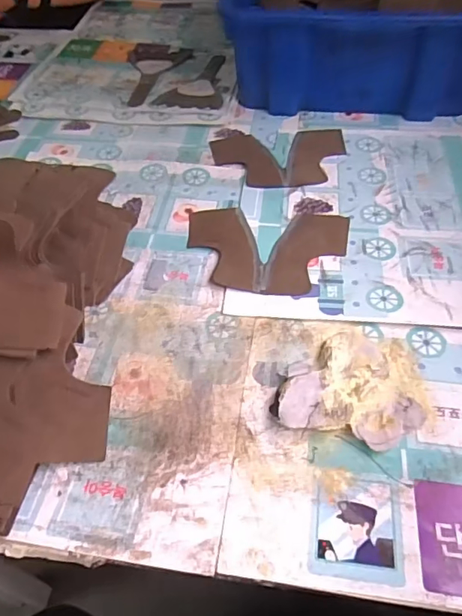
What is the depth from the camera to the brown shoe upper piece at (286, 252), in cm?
60.8
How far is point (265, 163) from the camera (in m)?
0.730
